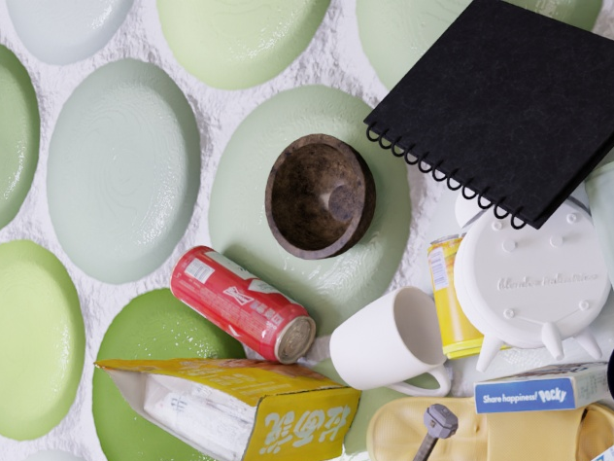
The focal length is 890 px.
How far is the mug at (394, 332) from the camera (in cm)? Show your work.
Opposite edges: (331, 362), (438, 321)
Actual size: about 10.9 cm
Apparent size = sqrt((438 - 331)^2 + (362 - 321)^2) = 115 px
Distance = focal length * actual size / apparent size = 890 * 10.9 / 115 = 84.4 cm
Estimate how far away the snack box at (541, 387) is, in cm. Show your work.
Opposite edges: (474, 392), (607, 384)
Actual size: about 10.7 cm
Apparent size = sqrt((607 - 474)^2 + (392 - 384)^2) = 133 px
Distance = focal length * actual size / apparent size = 890 * 10.7 / 133 = 71.6 cm
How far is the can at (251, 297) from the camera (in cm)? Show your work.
Opposite edges: (177, 261), (309, 351)
Actual size: about 16.9 cm
Apparent size = sqrt((309 - 177)^2 + (351 - 261)^2) = 160 px
Distance = focal length * actual size / apparent size = 890 * 16.9 / 160 = 94.0 cm
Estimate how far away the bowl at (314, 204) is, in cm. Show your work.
Opposite edges: (320, 133), (320, 259)
Actual size: about 12.5 cm
Apparent size = 259 - 133 = 126 px
Distance = focal length * actual size / apparent size = 890 * 12.5 / 126 = 88.3 cm
